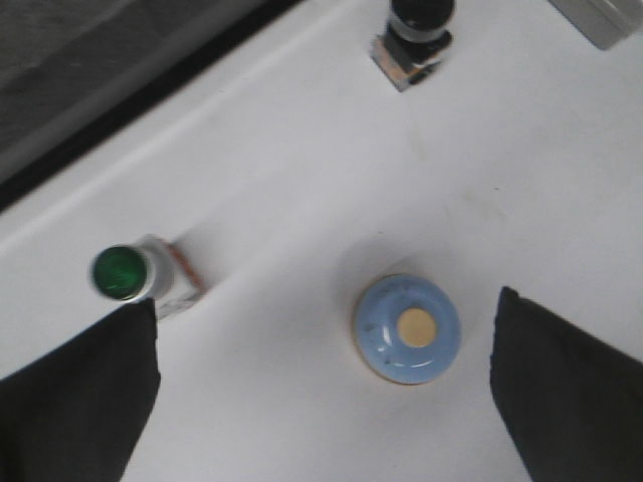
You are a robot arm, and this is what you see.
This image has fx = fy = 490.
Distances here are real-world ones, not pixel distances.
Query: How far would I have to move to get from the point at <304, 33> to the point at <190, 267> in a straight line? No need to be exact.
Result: 17 centimeters
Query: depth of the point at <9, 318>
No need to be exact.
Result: 28 centimeters
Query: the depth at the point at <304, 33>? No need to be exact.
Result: 32 centimeters
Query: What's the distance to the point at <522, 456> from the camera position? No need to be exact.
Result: 9 centimeters
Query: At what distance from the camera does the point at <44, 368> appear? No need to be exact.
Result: 7 centimeters
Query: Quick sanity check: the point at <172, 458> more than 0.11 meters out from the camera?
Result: yes
